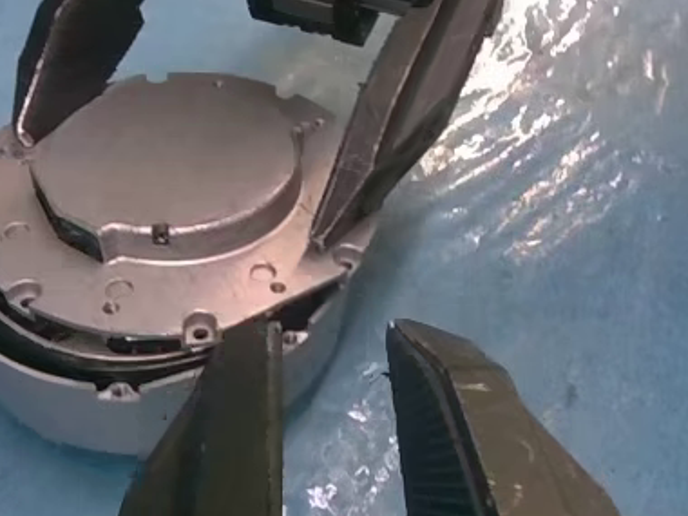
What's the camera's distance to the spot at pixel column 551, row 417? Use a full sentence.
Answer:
The spot at pixel column 551, row 417 is at a depth of 7 in.
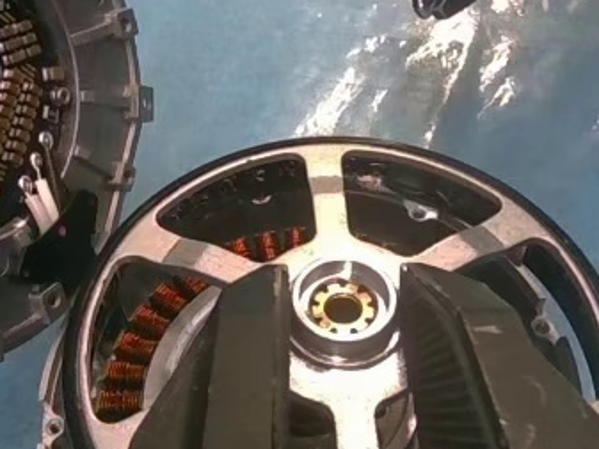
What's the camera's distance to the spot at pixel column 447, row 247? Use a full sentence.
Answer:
The spot at pixel column 447, row 247 is at a depth of 5 in.
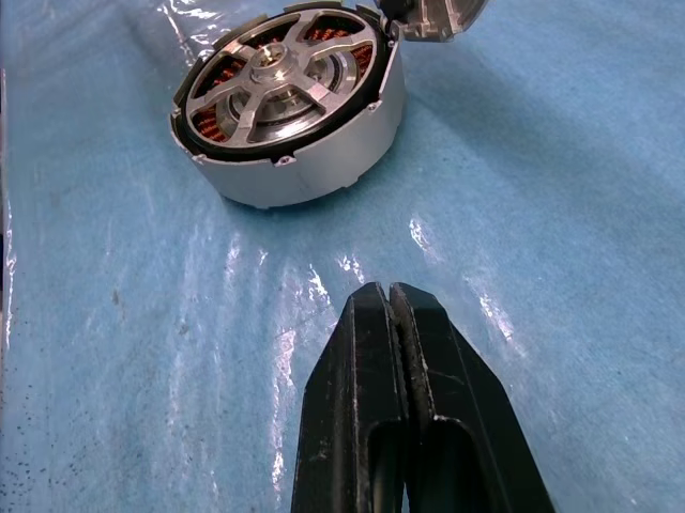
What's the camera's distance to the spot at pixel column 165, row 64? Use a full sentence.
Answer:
The spot at pixel column 165, row 64 is at a depth of 10 in.
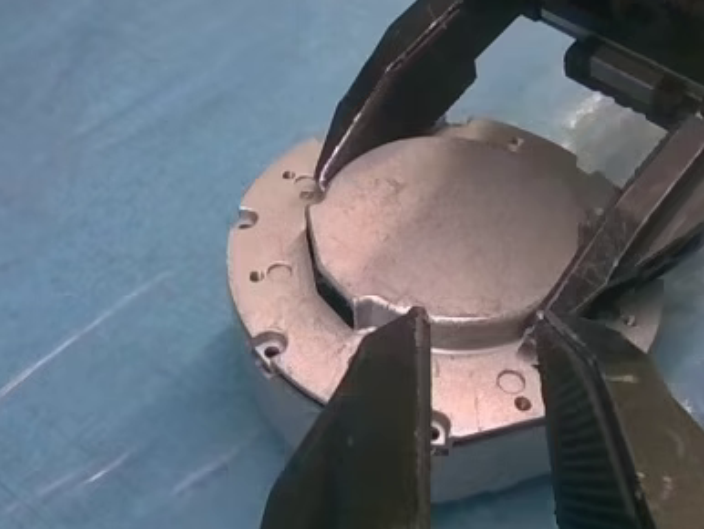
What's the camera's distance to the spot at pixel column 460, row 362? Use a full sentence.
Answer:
The spot at pixel column 460, row 362 is at a depth of 6 in.
